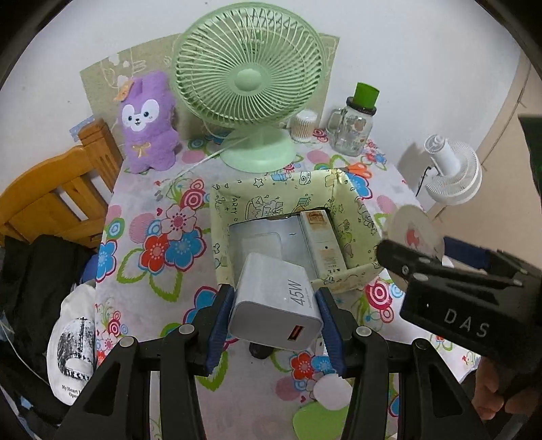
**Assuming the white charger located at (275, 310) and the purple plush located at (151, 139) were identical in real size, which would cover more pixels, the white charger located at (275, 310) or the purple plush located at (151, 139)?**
the white charger

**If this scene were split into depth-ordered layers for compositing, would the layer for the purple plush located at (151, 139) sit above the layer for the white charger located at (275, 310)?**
no

